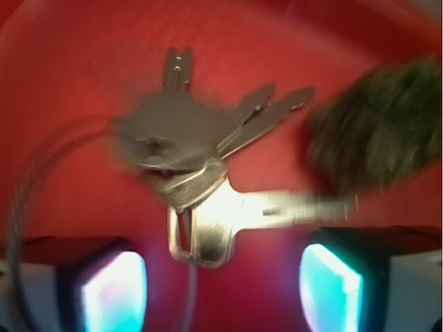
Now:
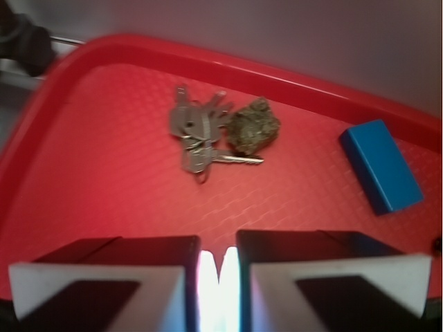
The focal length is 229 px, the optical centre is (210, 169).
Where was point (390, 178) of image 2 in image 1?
out of view
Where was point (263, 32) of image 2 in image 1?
out of view
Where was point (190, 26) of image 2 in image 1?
out of view
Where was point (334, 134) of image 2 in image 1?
out of view
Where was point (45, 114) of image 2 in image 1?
out of view
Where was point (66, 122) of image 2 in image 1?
out of view
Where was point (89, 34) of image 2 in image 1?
out of view
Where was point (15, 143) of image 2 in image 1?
out of view
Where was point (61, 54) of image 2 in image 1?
out of view
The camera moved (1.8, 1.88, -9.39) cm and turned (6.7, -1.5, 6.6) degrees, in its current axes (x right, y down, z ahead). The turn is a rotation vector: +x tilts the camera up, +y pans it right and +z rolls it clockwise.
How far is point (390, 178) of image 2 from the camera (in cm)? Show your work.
Match in image 1: out of view, so can't triangulate
Depth ≈ 14.0 cm
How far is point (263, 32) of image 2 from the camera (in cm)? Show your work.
Match in image 1: out of view, so can't triangulate
Depth ≈ 15.9 cm
